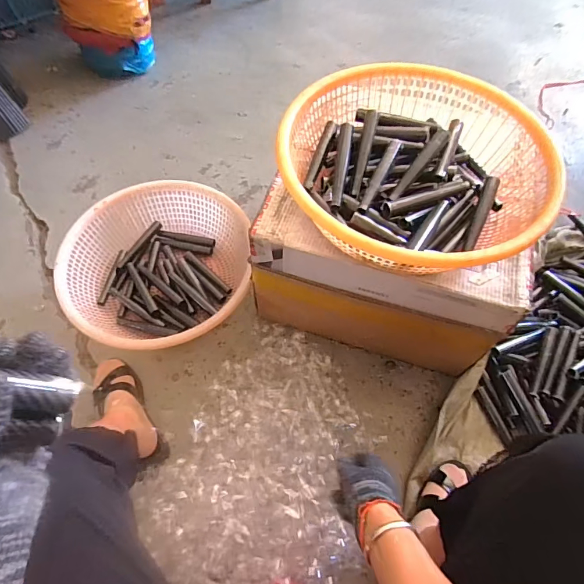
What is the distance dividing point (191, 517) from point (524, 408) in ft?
2.075

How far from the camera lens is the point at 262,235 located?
2.121 ft

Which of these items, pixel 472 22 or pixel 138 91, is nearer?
pixel 138 91

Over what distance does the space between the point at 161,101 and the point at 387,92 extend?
829mm

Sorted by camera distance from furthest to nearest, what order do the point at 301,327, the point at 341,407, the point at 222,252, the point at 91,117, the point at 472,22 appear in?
1. the point at 472,22
2. the point at 91,117
3. the point at 222,252
4. the point at 301,327
5. the point at 341,407

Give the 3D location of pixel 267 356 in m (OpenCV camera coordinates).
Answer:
(-0.051, 0.135, 0.830)

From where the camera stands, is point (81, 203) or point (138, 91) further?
point (138, 91)

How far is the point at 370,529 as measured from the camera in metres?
0.419

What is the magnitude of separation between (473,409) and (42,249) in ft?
3.428

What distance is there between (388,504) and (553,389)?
20.64 inches

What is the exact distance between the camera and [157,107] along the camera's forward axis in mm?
1224

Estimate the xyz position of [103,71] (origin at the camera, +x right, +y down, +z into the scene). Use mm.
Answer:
(-597, -699, 1256)

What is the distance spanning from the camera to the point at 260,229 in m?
0.653

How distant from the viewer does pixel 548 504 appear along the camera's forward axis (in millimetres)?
358

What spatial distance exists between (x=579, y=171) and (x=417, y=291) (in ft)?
2.712

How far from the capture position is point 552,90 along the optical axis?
124.1cm

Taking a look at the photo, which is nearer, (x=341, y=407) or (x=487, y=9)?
(x=341, y=407)

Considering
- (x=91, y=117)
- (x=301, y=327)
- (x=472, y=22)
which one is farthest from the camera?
(x=472, y=22)

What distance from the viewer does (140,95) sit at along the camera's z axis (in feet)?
4.063

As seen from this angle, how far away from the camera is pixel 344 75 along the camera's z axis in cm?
65.1

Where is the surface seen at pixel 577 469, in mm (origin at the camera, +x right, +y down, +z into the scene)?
(251, 156, 347)

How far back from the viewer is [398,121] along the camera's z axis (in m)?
0.669

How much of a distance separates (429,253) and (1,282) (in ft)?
3.098
